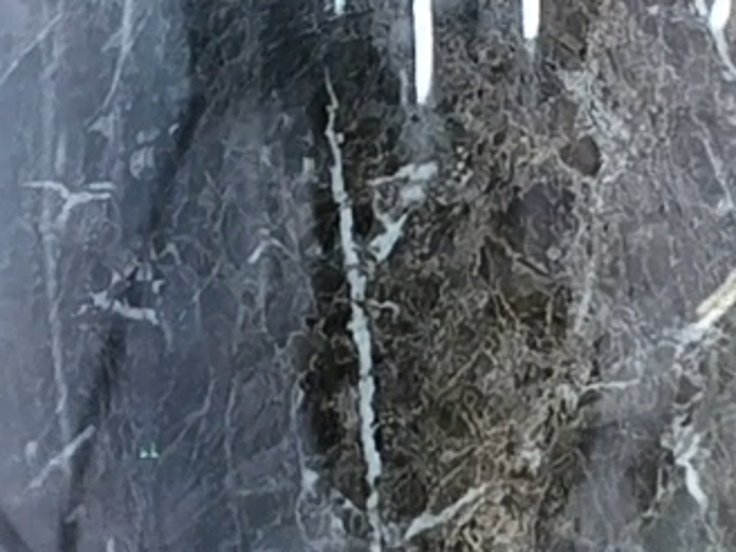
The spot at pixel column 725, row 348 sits 0.251 m from the camera.
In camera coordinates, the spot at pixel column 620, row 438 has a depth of 0.253 m.
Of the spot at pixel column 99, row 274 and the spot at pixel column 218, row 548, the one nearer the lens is the spot at pixel column 218, row 548.
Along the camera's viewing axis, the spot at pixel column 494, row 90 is 0.305 m out.
